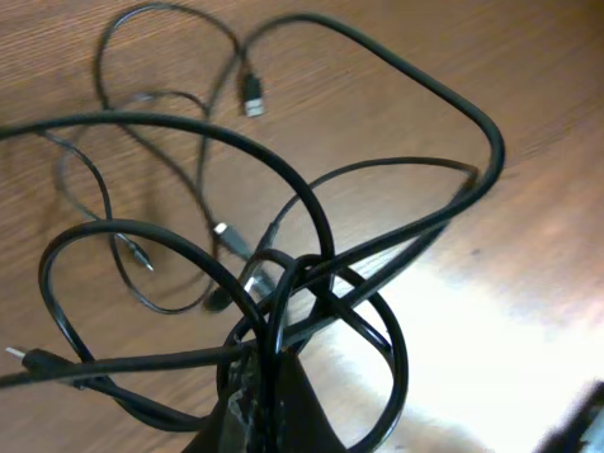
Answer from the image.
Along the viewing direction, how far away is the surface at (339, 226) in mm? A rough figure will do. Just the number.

371

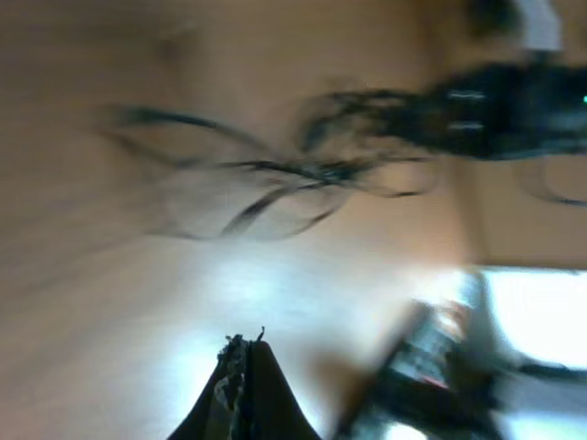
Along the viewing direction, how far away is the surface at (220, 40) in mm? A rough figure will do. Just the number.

372

